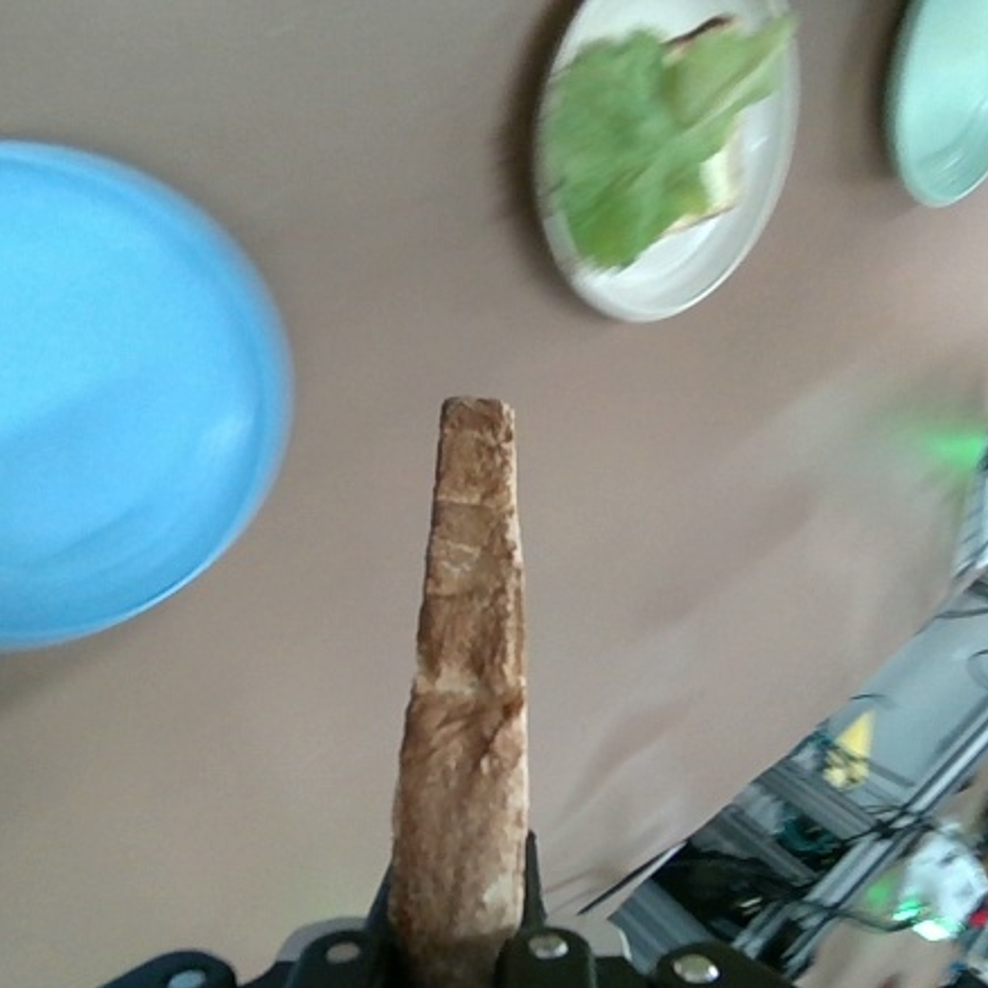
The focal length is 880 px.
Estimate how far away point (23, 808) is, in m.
0.428
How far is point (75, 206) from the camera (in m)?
0.324
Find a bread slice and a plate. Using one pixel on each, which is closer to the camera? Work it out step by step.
Bread slice: at (459, 822), depth ≈ 12.0 cm
Plate: at (43, 371), depth ≈ 34.7 cm
Comparison: 12.0 < 34.7
Closer: bread slice
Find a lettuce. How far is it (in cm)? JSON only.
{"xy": [639, 113], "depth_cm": 46.0}
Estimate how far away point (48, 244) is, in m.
0.328
